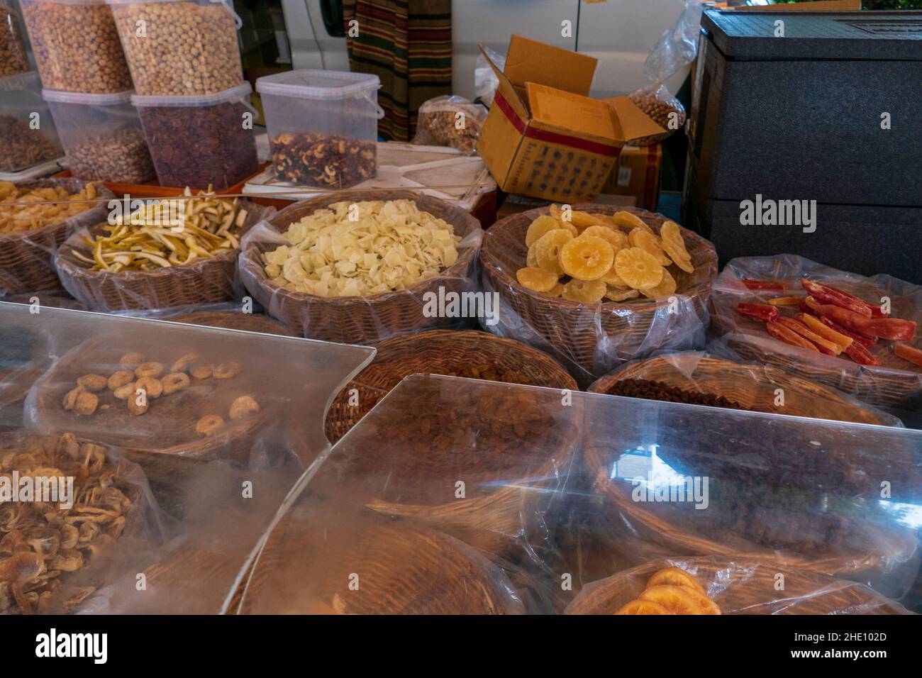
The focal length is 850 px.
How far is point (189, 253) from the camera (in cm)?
170.9
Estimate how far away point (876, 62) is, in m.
1.512
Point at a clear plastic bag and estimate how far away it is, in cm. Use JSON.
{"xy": [450, 123], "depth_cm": 231.9}
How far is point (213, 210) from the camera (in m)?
1.821
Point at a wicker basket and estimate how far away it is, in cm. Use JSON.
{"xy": [741, 591], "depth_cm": 109.8}
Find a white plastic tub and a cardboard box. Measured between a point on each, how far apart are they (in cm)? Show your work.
White plastic tub: at (322, 126), depth ≈ 199.7 cm
Cardboard box: at (555, 125), depth ≈ 186.9 cm
Gap in the image plane ≈ 53.3 cm
Depth gap = 199.7 − 186.9 = 12.8 cm
Total distance = √(gap in the image plane² + depth gap²) = √(53.3² + 12.8²) = 54.8 cm
